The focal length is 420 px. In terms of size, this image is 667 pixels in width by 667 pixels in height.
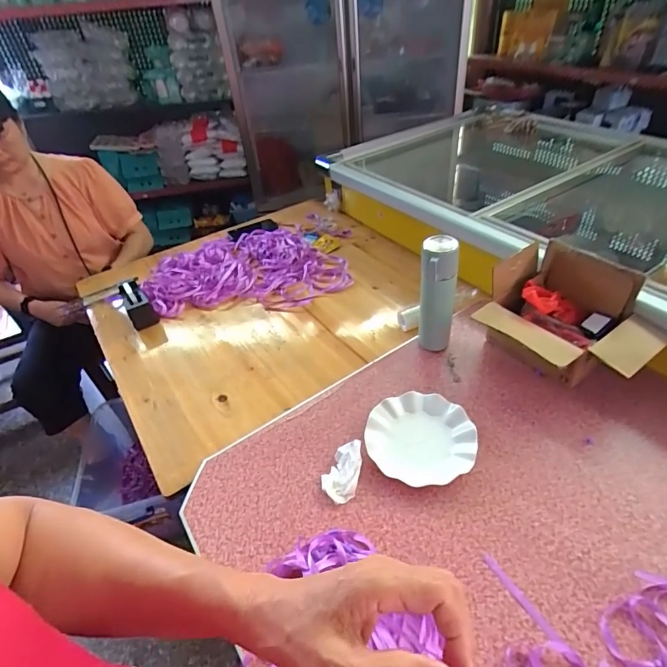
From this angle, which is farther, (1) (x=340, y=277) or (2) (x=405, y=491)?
(1) (x=340, y=277)

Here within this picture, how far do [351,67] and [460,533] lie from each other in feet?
6.296

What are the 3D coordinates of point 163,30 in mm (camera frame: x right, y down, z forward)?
(-824, -1473, 2099)

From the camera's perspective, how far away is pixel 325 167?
138.0 centimetres

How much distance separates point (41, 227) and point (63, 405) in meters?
0.621

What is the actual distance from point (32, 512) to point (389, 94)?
219.0cm

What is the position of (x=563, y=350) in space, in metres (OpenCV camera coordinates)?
(0.384, 0.029, 0.681)

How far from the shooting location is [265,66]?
81.41 inches

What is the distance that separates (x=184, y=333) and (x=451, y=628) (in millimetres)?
1000

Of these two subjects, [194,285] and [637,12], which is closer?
[194,285]

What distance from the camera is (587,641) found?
0.482m

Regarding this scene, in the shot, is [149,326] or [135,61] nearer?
[149,326]

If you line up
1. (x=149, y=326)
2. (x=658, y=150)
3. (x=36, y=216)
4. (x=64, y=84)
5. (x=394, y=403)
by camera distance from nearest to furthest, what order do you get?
(x=394, y=403) → (x=149, y=326) → (x=36, y=216) → (x=658, y=150) → (x=64, y=84)

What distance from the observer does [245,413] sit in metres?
0.859

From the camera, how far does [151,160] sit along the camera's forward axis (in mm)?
2379

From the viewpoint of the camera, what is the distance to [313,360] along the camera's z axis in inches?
36.86

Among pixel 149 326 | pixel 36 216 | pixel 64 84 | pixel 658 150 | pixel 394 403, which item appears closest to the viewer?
pixel 394 403

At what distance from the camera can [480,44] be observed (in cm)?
193.2

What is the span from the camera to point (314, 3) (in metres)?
1.751

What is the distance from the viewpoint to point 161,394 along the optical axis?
88.8 centimetres

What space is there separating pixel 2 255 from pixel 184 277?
645 mm

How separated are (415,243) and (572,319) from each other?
1.884ft

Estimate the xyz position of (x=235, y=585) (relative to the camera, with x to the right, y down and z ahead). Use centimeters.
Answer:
(-6.5, 16.8, 27.5)
